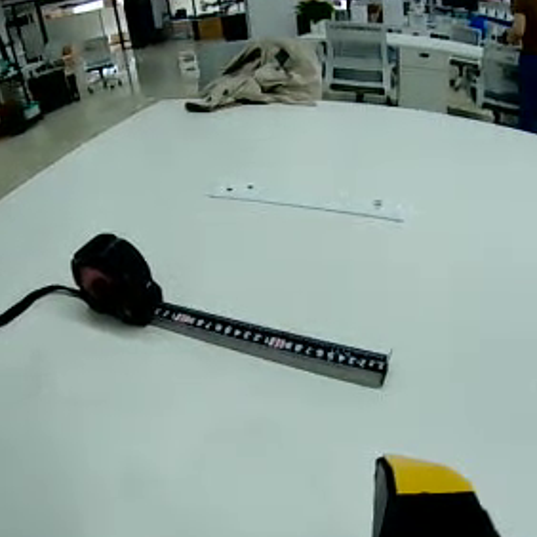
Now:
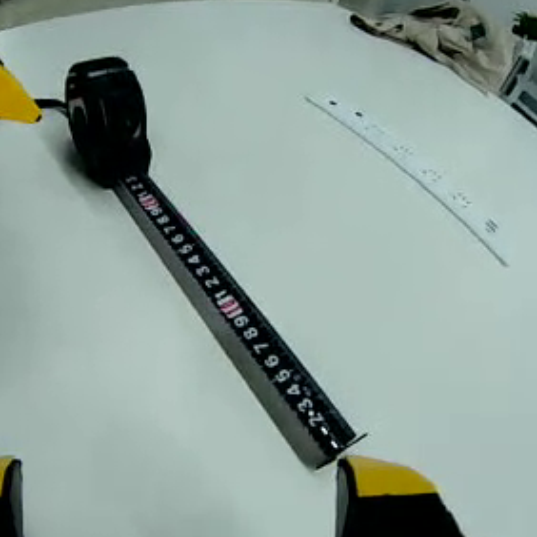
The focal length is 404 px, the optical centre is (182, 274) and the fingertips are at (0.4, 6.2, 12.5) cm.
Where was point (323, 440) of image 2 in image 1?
[374, 368]
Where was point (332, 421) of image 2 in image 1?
[371, 357]
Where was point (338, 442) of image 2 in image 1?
[382, 364]
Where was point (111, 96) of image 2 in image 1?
[125, 260]
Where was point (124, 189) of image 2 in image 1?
[159, 319]
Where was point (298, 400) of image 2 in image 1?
[347, 361]
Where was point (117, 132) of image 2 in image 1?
[138, 282]
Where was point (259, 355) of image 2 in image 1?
[312, 354]
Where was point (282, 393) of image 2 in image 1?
[337, 363]
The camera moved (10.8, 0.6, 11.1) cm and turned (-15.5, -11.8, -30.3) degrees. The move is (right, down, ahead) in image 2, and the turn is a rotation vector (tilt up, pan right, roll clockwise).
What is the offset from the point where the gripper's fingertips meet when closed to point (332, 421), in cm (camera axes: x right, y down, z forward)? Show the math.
In image 1: (371, 357)
Lens distortion: large, but it has little effect on this depth
Without the rotation = (371, 357) rotated by (15.5, 11.8, 30.3) degrees = (421, 365)
Parallax in x = 421 - 332 = 89 px
Pixels from centre = 421 - 182 = 239 px
Depth = (focal length * move right - pixels from centre * move ahead) / parallax = (404 * 10.8 - 239 * 11.1) / 89 = (4363.2 - 2652.9) / 89 = 1710.3 / 89 = 19.2 cm
Right of the camera ≈ 7.9 cm
Down from the camera ≈ 7.7 cm
Offset = (right, down, depth) - fingertips = (7.9, 7.7, 19.2) - (0.4, 6.2, 12.5) = (7.5, 1.5, 6.7) cm
Between the fingers? no
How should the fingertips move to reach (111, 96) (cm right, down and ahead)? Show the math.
In image 1: (125, 260)
Lens distortion: large, but it has little effect on this depth
Without the rotation = (125, 260) rotated by (15.5, 11.8, 30.3) degrees = (250, 145)
Parallax in x = 250 - 111 = 139 px
Pixels from centre = 250 - 182 = 68 px
Depth = (focal length * move right - pixels from centre * move ahead) / parallax = (404 * 10.8 - 68 * 11.1) / 139 = (4363.2 - 754.8) / 139 = 3608.4 / 139 = 26.0 cm
Right of the camera ≈ -4.9 cm
Down from the camera ≈ -12.5 cm
Offset = (right, down, depth) - fingertips = (-4.9, -12.5, 26.0) - (0.4, 6.2, 12.5) = (-5.3, -18.7, 13.5) cm
Between the fingers? no
